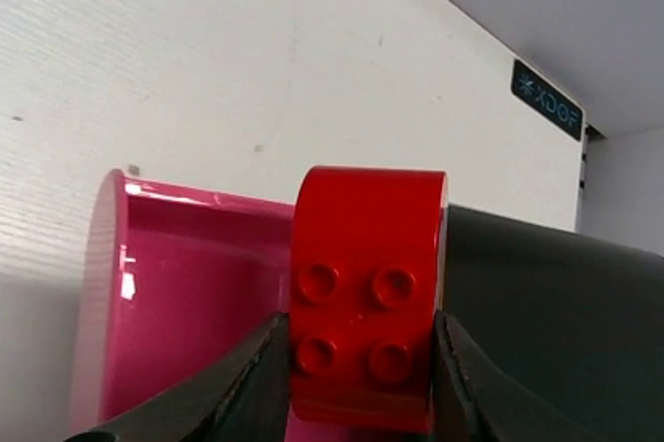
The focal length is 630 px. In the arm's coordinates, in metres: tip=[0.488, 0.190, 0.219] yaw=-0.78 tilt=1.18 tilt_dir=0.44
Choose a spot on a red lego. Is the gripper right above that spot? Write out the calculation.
Red lego: at (367, 225)
Spot straight below the gripper: (361, 327)
Offset right in the image ≈ -0.007 m
Offset up in the image ≈ 0.021 m
Image right, in the arm's axes = (cos(yaw), sin(yaw)) = (cos(-0.78), sin(-0.78)) = (0.711, -0.703)
Image up, in the arm's axes = (-sin(yaw), cos(yaw)) = (0.703, 0.711)
Move = offset right * image right + offset up * image up = -0.007 * (0.711, -0.703) + 0.021 * (0.703, 0.711) = (0.010, 0.020) m
Goal = tip + move = (0.488, 0.190) + (0.010, 0.020) = (0.498, 0.210) m
Length of the move = sqrt(0.010^2 + 0.020^2) = 0.022 m
Lined up (within 0.02 m)? 0.022 >= 0.02, so no
